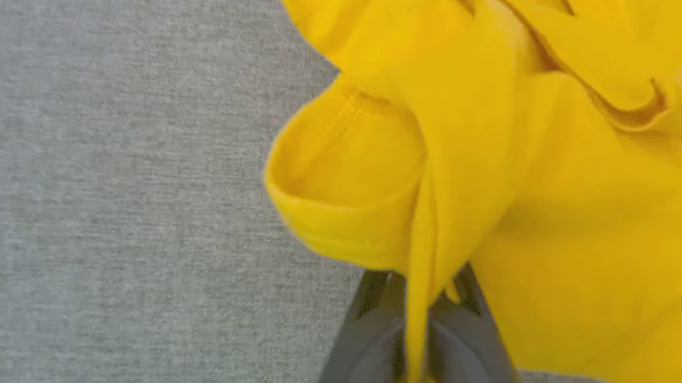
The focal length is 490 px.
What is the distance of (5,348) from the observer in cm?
13.3

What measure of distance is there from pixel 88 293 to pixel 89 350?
0.014 meters

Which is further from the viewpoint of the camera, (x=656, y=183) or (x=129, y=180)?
(x=129, y=180)

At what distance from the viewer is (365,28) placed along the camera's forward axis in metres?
0.127

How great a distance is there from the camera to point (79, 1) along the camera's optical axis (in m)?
0.159

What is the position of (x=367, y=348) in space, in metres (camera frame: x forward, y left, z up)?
(0.073, -0.004, -0.023)

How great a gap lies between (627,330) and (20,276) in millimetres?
154

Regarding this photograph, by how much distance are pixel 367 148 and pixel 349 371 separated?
57 mm

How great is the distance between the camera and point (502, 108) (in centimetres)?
9.1

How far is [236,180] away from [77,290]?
0.047 metres

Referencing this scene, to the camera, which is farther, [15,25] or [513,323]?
[15,25]

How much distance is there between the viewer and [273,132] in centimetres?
14.9

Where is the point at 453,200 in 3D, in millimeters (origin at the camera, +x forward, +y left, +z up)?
(85, -20, -2)

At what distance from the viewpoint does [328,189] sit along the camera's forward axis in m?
0.112

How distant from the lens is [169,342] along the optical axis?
13.4 centimetres

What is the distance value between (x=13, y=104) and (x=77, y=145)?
0.021 metres

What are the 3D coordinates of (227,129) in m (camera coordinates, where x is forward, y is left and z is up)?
(0.149, 0.031, 0.018)

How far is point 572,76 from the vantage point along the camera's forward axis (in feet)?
0.360

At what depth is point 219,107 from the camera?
0.151 m

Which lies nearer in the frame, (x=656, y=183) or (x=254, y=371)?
(x=656, y=183)

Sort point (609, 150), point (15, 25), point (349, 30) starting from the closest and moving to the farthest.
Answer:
point (609, 150) → point (349, 30) → point (15, 25)

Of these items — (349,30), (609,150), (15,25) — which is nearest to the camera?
(609,150)

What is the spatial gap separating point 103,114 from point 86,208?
1.05 inches
